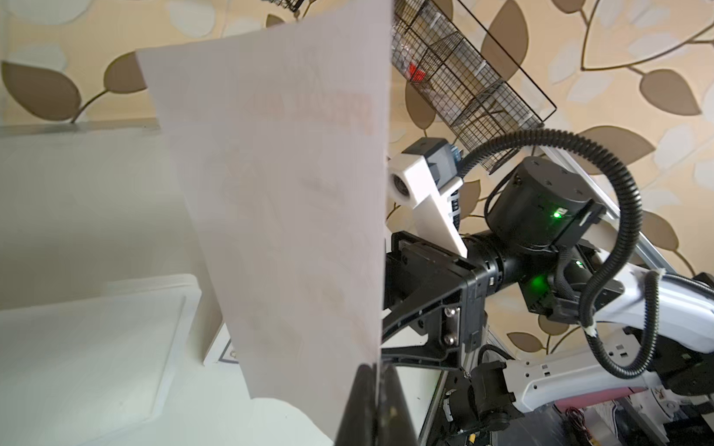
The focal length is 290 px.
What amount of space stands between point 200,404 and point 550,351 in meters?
0.82

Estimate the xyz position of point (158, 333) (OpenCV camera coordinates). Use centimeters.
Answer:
(-15.6, 8.2, 24.4)

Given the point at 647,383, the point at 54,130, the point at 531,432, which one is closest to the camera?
the point at 647,383

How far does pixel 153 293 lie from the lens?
21.1 cm

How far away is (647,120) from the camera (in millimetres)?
511

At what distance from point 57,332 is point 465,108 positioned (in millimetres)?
634

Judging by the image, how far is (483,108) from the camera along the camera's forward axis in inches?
22.81

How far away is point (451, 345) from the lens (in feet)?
0.69

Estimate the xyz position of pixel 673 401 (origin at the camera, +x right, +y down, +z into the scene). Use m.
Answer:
(1.148, 0.603, 0.984)

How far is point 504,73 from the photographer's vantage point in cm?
60.0

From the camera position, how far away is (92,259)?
15.38 inches

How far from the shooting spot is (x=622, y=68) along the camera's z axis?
50.6cm

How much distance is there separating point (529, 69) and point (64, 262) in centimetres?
82.0

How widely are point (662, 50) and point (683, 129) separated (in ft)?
0.46

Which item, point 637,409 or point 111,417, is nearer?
point 111,417

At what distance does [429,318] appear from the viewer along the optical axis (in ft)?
0.69

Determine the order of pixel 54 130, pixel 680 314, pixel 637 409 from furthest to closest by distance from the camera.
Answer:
pixel 637 409 > pixel 54 130 > pixel 680 314

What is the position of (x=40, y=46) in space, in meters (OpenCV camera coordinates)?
(-0.401, -0.211, 0.391)

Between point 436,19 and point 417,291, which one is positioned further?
point 436,19

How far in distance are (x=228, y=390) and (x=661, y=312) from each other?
0.52 m

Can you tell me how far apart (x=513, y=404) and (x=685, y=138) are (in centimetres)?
55.4

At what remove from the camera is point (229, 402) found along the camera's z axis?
38.6 centimetres

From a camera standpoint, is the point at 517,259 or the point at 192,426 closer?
the point at 517,259
